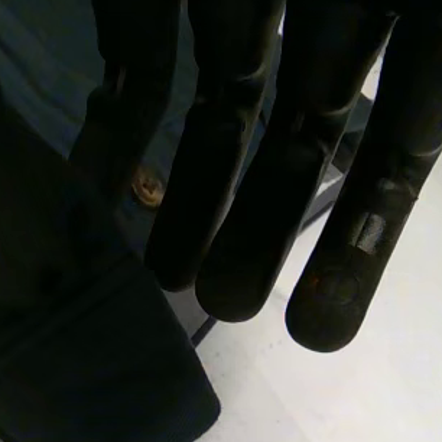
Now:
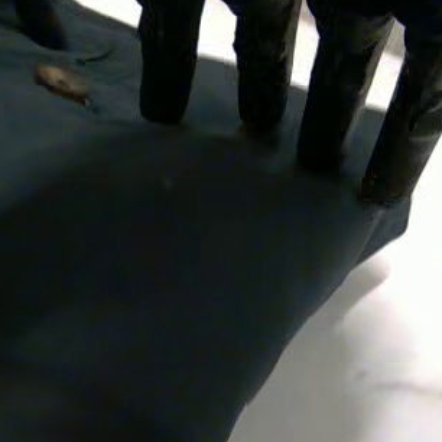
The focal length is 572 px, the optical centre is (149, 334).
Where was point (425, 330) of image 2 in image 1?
hidden
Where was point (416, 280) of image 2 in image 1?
hidden
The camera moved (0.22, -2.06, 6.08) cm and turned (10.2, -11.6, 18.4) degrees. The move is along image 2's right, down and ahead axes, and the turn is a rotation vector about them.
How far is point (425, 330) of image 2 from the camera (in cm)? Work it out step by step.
Same point in image 1: hidden, so can't triangulate
Estimated depth ~ 21.0 cm
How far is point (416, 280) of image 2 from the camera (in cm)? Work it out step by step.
Same point in image 1: hidden, so can't triangulate
Estimated depth ~ 23.7 cm
